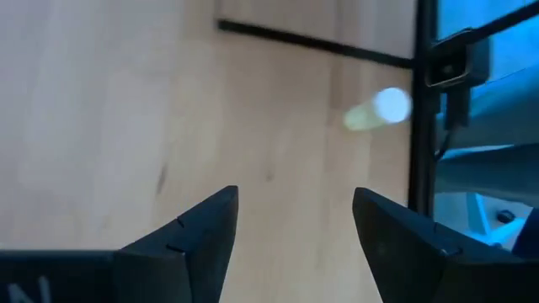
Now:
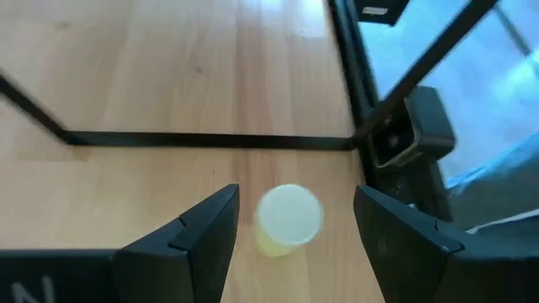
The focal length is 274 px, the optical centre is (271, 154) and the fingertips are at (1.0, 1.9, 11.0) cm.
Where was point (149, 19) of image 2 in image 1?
out of view
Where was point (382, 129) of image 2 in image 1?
[440, 57]
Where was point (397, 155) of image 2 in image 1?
[446, 80]
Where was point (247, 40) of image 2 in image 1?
out of view
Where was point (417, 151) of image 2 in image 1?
[460, 80]
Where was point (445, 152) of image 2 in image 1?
[479, 83]
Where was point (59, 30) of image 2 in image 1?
out of view
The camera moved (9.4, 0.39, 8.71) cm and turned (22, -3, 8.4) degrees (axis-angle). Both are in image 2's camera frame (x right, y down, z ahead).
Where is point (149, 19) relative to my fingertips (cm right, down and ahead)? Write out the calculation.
Same point in image 1: out of view, so can't triangulate
Estimated depth ≈ 25.1 cm
Right of the camera ≈ -11.4 cm
Down from the camera ≈ -12.5 cm
Offset = (right, down, depth) − fingertips = (-11.4, -12.5, 25.1) − (1.0, 1.9, 11.0) = (-12.4, -14.4, 14.1) cm
Between the fingers? no
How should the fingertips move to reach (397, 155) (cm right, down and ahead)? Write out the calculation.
Same point in image 1: (446, 80)
Lens distortion: small
Without the rotation = (446, 80) rotated by (-22, 3, -8.4) degrees = (453, 161)
Parallax in x = 453 − 397 = 56 px
Pixels from centre = 453 − 271 = 182 px
Depth = (focal length × move right − pixels from centre × move ahead) / parallax = (274 × 9.4 − 182 × 8.71) / 56 = (2575.6 − 1585.22) / 56 = 990.38 / 56 = 17.7 cm
Right of the camera = (x − centre x) × depth / focal length = (397 − 271) × 17.7 / 274 = 8.1 cm
Down from the camera = (y − centre y) × depth / focal length = (155 − 154) × 17.7 / 274 = 0.1 cm
Offset = (right, down, depth) − fingertips = (8.1, 0.1, 17.7) − (1.0, 1.9, 11.0) = (7.1, -1.8, 6.7) cm
Between the fingers? no
